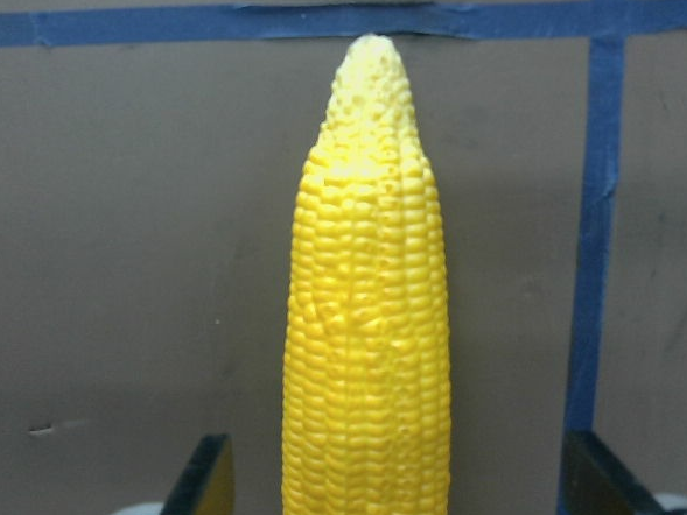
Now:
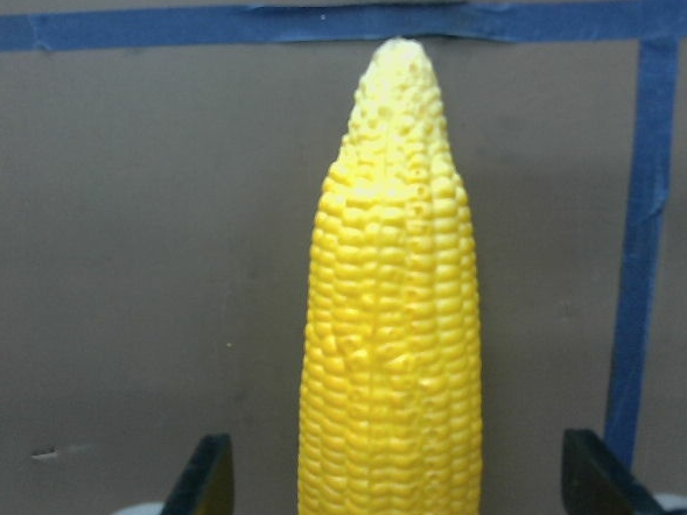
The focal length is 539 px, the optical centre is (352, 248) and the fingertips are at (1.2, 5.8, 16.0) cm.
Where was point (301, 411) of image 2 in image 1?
[285, 378]
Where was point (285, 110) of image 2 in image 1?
[268, 101]
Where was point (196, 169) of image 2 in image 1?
[186, 156]
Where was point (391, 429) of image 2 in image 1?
[366, 387]
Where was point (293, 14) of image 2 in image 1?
[276, 13]
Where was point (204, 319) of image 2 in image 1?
[194, 298]
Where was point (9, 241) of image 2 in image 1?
[10, 226]
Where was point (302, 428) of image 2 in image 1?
[286, 393]
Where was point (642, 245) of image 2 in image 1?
[596, 224]
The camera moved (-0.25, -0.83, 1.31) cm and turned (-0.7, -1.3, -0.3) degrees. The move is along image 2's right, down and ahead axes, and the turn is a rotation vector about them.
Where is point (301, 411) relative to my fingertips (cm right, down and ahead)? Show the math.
Same point in image 1: (285, 378)
Lens distortion: small
Without the rotation = (285, 378) rotated by (0.7, 1.3, 0.3) degrees = (297, 370)
Shift in y = 370 − 411 = -41 px
Pixels from centre = 370 − 248 = 122 px
Depth = (focal length × move down − pixels from centre × move ahead) ÷ shift = (539 × (-0.83) − 122 × 1.31) ÷ (-41) = (-447.37 − 159.82) ÷ (-41) = -607.19 ÷ (-41) = 14.8 cm
Right of the camera = (x − centre x) × depth ÷ focal length = (301 − 352) × 14.8 ÷ 539 = -1.4 cm
Down from the camera = (y − centre y) × depth ÷ focal length = (411 − 248) × 14.8 ÷ 539 = 4.5 cm
From the fingertips = (right, down, depth) − fingertips = (-1.4, 4.5, 14.8) − (1.2, 5.8, 16.0) = (-2.6, -1.3, -1.2) cm
Would the fingertips close on that exact spot? maybe
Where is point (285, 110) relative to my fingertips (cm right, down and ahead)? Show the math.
Same point in image 1: (268, 101)
Lens distortion: small
Without the rotation = (268, 101) rotated by (0.7, 1.3, 0.3) degrees = (281, 94)
Shift in y = 94 − 110 = -16 px
Pixels from centre = 94 − 248 = -154 px
Depth = (focal length × move down − pixels from centre × move ahead) ÷ shift = (539 × (-0.83) − (-154) × 1.31) ÷ (-16) = (-447.37 − (-201.74)) ÷ (-16) = -245.63 ÷ (-16) = 15.4 cm
Right of the camera = (x − centre x) × depth ÷ focal length = (285 − 352) × 15.4 ÷ 539 = -1.9 cm
Down from the camera = (y − centre y) × depth ÷ focal length = (110 − 248) × 15.4 ÷ 539 = -3.9 cm
From the fingertips = (right, down, depth) − fingertips = (-1.9, -3.9, 15.4) − (1.2, 5.8, 16.0) = (-3.1, -9.7, -0.6) cm
Would the fingertips close on that exact spot? no
